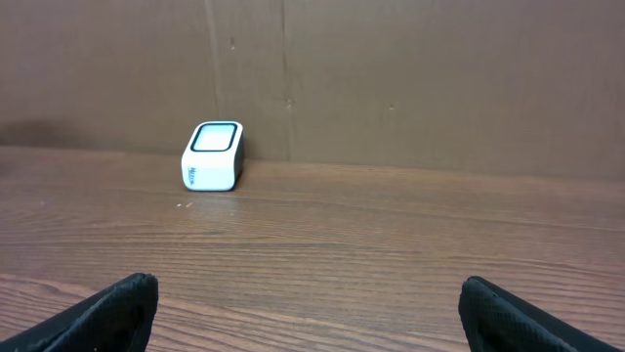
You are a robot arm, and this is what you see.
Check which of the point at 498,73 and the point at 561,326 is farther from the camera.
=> The point at 498,73.
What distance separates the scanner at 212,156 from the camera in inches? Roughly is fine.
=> Roughly 20in.
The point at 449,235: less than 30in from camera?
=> Yes.
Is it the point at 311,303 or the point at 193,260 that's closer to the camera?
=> The point at 311,303.
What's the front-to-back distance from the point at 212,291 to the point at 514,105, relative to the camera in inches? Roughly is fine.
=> Roughly 7in.
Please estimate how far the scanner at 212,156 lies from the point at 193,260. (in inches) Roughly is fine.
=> Roughly 8in.
